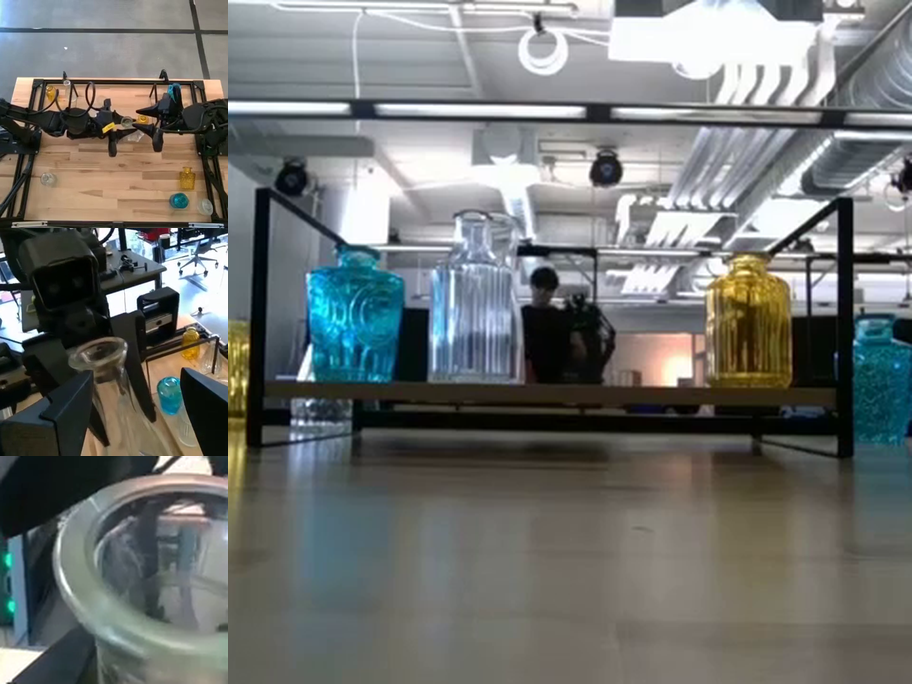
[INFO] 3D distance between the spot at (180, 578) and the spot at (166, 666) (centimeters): 3.4
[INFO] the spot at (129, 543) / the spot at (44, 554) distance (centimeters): 201.7
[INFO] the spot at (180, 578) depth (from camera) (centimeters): 10.1
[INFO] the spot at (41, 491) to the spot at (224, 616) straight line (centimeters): 4.9
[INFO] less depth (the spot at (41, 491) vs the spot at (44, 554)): spot at (41, 491)
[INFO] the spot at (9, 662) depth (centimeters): 78.5
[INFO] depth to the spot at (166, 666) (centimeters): 7.0
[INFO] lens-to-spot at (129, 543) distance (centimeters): 9.5
